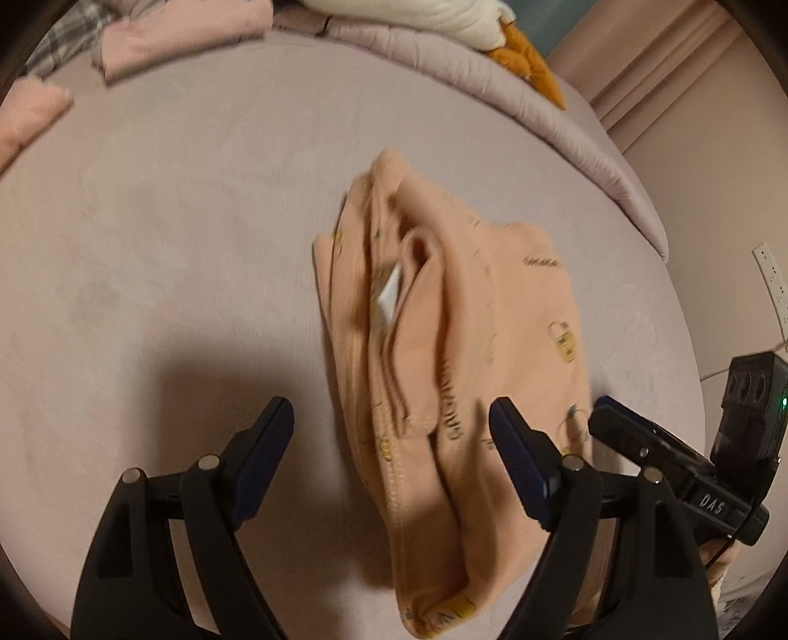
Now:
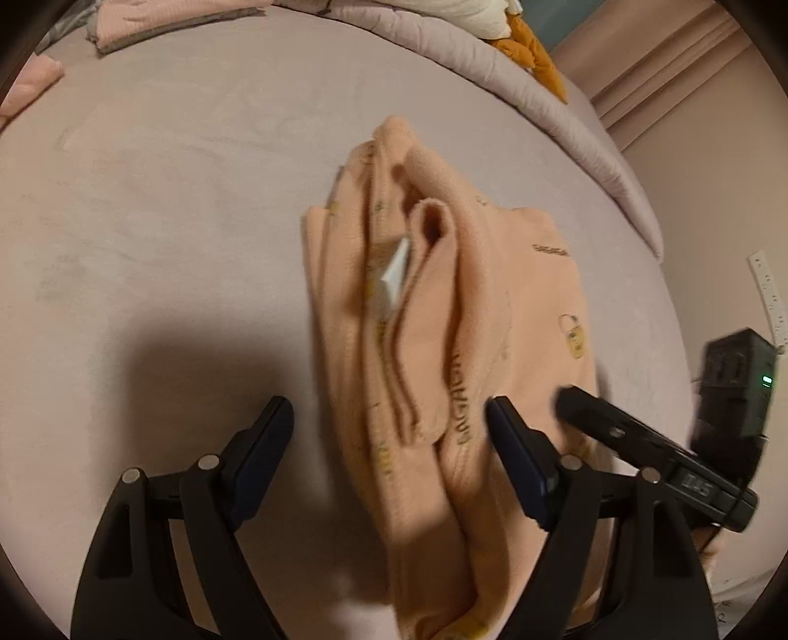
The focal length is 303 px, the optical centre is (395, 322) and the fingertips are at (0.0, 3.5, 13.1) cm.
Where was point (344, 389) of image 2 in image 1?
[351, 392]
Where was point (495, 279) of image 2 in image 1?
[474, 295]
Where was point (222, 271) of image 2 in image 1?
[243, 295]
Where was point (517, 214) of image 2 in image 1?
[508, 231]
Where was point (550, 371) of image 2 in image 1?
[540, 374]
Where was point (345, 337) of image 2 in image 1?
[351, 349]
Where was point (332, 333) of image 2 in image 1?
[340, 345]
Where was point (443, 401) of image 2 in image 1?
[433, 400]
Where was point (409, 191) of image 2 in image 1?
[403, 219]
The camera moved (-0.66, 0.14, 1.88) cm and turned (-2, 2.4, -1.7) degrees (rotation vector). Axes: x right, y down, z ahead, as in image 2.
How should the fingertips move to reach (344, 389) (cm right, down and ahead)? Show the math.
Match in image 1: (351, 392)
Lens distortion: small
With the camera's turn undone = (351, 392) rotated by (2, -2.4, 1.7) degrees = (336, 380)
Parallax in y = 380 - 389 = -9 px, too small to triangulate
Depth ≈ 11.1 cm
Right of the camera = (x - centre x) × depth / focal length = (344 - 395) × 11.1 / 303 = -1.9 cm
Down from the camera = (y - centre y) × depth / focal length = (389 - 322) × 11.1 / 303 = 2.5 cm
From the fingertips = (right, down, depth) - fingertips = (-1.9, 2.5, 11.1) - (0.0, 3.5, 13.1) = (-1.9, -1.0, -2.0) cm
If I closed now, would that point be between the fingertips? maybe
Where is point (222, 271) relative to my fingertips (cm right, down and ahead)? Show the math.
Match in image 1: (243, 295)
Lens distortion: too large to triangulate
Depth ≈ 11.1 cm
Right of the camera ≈ -7.2 cm
Down from the camera ≈ -2.1 cm
From the fingertips = (right, down, depth) - fingertips = (-7.2, -2.1, 11.1) - (0.0, 3.5, 13.1) = (-7.2, -5.6, -2.0) cm
If I closed now, would that point be between the fingertips? no
